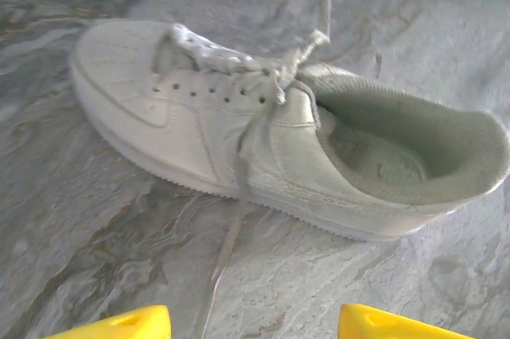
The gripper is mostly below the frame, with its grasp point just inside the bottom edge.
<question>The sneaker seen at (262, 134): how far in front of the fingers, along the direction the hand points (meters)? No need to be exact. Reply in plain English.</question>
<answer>Around 0.11 m forward.</answer>
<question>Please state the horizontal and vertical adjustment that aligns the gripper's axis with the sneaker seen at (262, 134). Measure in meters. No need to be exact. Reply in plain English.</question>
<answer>Go 0.00 m to the right and 0.03 m up.</answer>
